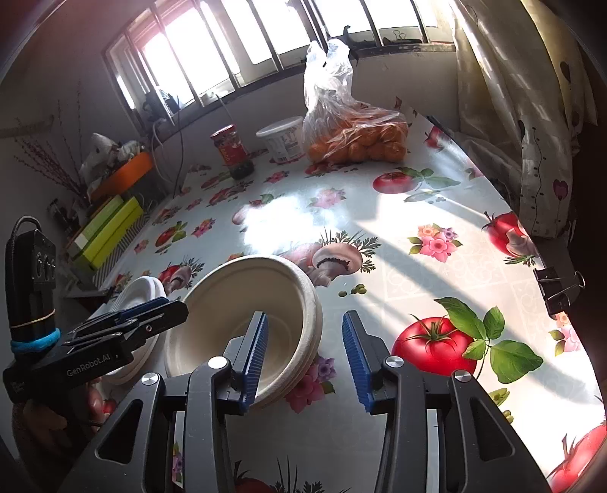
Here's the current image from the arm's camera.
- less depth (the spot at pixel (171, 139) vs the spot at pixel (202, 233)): The spot at pixel (202, 233).
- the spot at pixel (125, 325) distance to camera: 4.8 inches.
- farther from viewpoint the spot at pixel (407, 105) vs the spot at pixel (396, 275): The spot at pixel (407, 105).
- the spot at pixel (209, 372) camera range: 2.7 inches.
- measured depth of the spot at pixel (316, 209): 13.0 inches.
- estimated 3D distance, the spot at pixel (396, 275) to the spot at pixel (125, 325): 9.0 inches.
